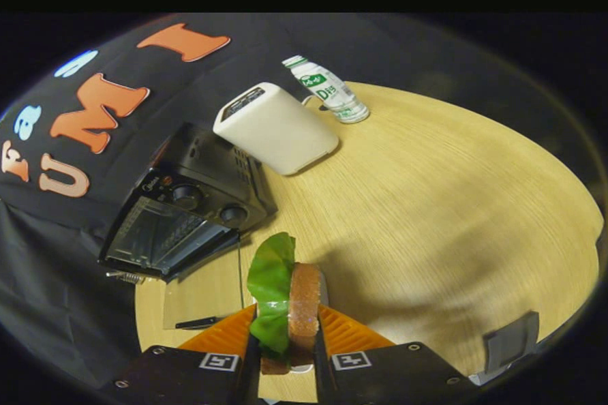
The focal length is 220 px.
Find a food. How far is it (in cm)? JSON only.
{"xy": [284, 305], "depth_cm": 10.9}
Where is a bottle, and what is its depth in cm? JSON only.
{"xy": [317, 79], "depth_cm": 25.2}
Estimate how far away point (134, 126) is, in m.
0.519
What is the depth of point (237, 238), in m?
0.335
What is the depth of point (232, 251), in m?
0.358
